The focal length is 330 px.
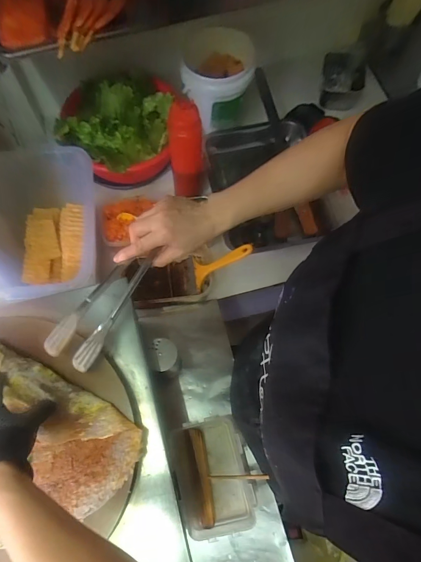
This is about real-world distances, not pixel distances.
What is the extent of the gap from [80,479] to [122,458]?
0.209 ft

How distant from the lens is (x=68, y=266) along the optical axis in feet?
2.266

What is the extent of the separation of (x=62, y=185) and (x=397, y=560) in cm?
91.0

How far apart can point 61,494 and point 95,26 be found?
2.121 feet

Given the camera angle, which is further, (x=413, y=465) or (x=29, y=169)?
(x=29, y=169)

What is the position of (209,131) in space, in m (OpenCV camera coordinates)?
(-0.008, -0.348, 0.912)

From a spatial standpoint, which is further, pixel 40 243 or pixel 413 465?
pixel 40 243

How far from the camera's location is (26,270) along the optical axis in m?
0.717

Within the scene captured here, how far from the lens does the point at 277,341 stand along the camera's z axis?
0.319 metres

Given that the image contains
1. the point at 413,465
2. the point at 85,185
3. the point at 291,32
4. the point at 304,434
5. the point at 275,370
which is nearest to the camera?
the point at 413,465

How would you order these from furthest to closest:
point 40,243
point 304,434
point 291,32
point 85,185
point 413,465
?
point 291,32, point 85,185, point 40,243, point 304,434, point 413,465

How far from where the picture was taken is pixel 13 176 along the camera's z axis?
0.749 m

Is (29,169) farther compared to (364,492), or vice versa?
(29,169)

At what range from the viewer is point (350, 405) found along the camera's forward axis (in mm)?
229

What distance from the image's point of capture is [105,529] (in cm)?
35.7

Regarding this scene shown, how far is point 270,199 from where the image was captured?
481 millimetres

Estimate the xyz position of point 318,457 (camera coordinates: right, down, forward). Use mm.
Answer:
(77, 128, 217)

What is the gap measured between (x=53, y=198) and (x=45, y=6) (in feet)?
1.174

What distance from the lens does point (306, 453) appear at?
22.6 cm

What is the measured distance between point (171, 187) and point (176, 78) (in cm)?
30.8

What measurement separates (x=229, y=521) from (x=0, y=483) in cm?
45.6

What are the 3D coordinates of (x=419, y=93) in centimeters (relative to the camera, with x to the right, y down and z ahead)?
(19.8, -16.8, 37.5)

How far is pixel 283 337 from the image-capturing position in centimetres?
31.1
